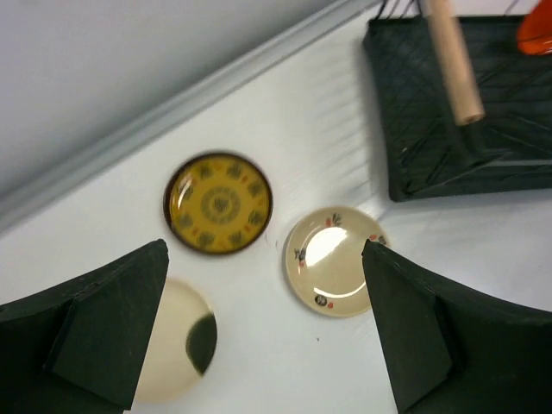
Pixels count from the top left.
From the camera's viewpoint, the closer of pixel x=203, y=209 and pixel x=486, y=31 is pixel x=203, y=209.
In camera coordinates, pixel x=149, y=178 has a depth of 19 inches.
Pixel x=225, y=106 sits 20 inches from the camera.
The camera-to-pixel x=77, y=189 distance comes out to 19 inches.
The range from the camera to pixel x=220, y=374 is 17 inches.
